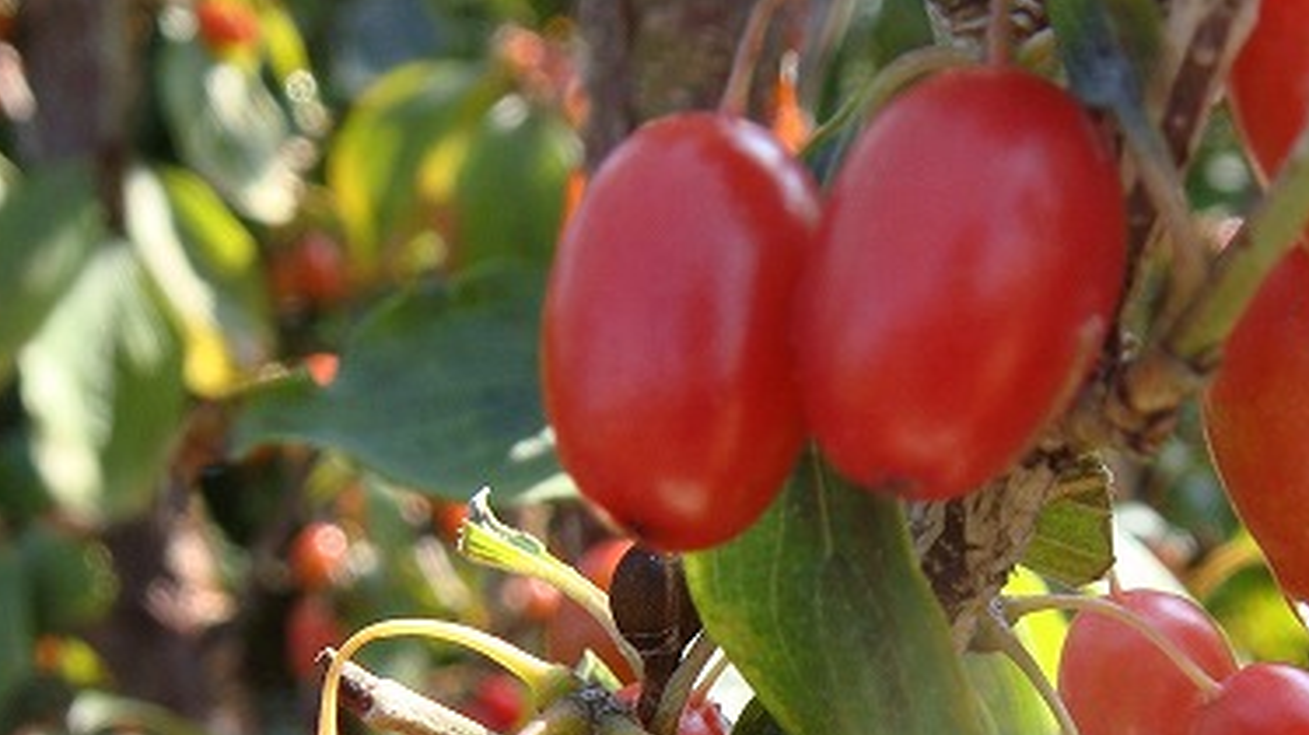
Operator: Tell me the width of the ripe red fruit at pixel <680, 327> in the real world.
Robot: 0.9 cm
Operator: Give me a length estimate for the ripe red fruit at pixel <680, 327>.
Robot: 1.5 cm
